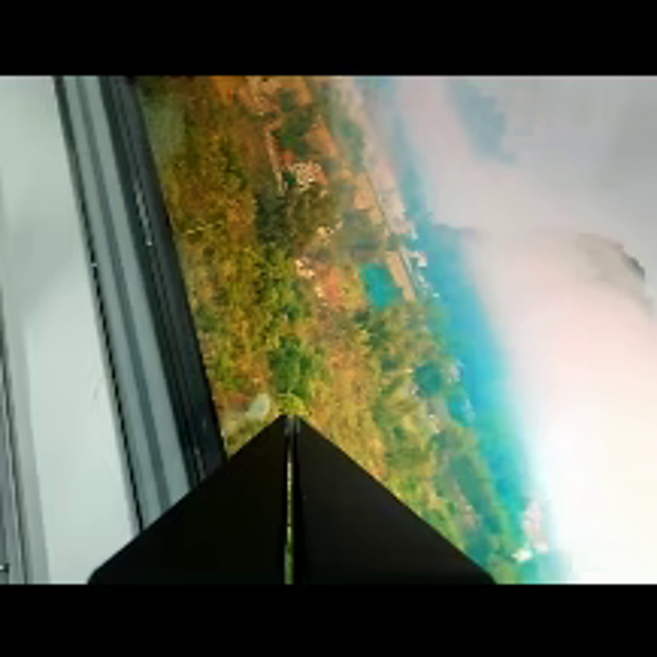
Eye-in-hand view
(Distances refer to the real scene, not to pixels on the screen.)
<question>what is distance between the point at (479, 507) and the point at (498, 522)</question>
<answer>1.4 cm</answer>
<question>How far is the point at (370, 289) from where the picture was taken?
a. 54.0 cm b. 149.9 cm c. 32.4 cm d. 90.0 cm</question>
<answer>a. 54.0 cm</answer>
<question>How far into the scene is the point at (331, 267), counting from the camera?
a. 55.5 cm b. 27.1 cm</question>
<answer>a. 55.5 cm</answer>
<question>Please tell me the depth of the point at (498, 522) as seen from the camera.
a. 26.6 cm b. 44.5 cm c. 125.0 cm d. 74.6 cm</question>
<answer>b. 44.5 cm</answer>
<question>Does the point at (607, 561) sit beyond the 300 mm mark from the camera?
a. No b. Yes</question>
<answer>b. Yes</answer>
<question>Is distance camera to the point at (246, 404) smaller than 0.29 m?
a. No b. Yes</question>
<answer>a. No</answer>
